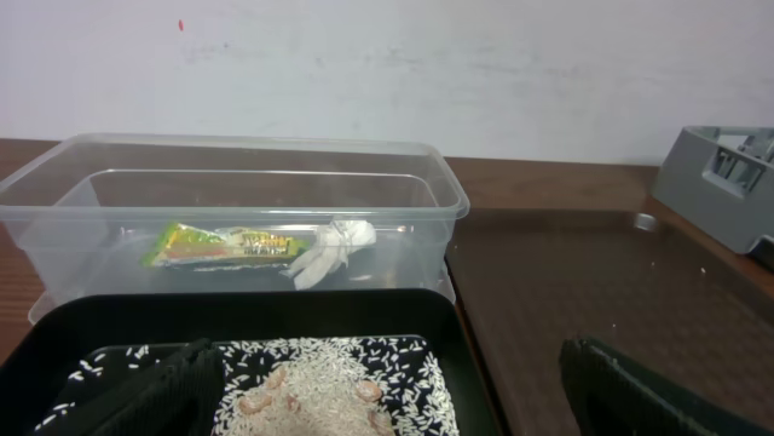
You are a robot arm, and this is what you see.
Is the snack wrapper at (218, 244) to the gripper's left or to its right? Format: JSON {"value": "left"}
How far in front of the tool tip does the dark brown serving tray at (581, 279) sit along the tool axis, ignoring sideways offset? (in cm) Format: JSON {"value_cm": 24.6}
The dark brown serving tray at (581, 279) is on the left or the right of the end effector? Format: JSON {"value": "right"}
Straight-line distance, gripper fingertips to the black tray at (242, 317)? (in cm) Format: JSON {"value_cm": 21.4}
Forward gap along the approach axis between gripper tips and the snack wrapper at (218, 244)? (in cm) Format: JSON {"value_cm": 16.2}
